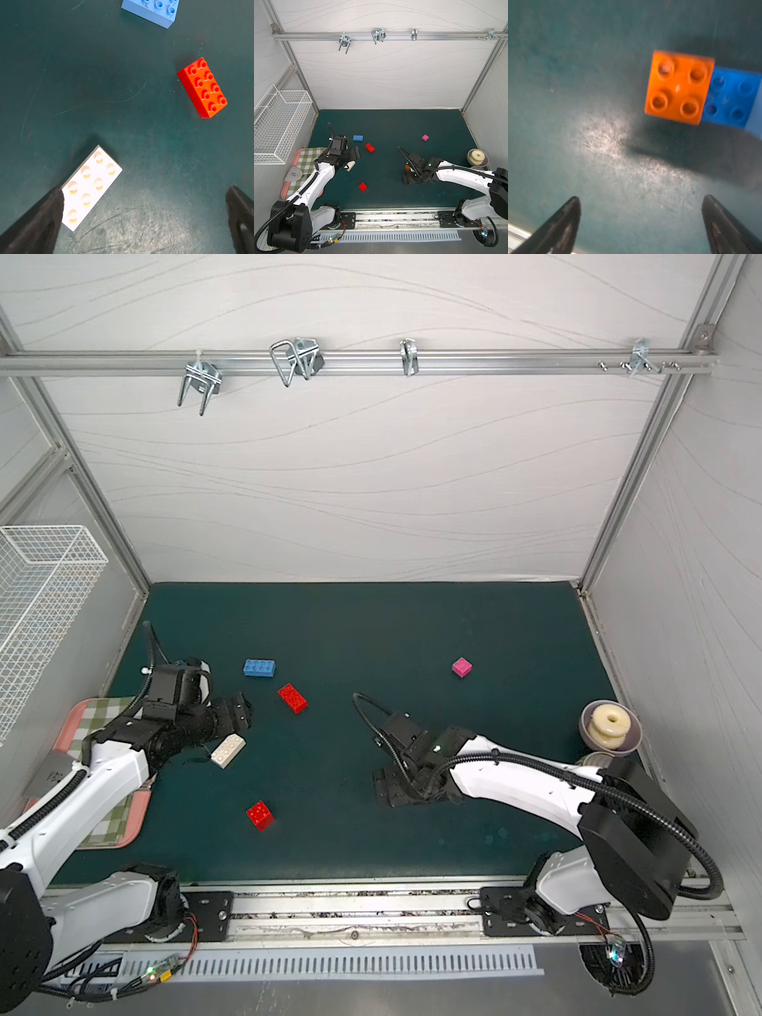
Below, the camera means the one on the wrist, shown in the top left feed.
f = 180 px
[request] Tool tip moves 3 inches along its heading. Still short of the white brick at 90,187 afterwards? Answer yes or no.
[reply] no
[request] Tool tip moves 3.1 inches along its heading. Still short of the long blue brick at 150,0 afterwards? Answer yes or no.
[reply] yes
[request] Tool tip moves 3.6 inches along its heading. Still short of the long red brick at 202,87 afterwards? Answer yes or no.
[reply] yes
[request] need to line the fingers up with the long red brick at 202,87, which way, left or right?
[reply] right
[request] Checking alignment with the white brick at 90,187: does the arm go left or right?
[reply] left
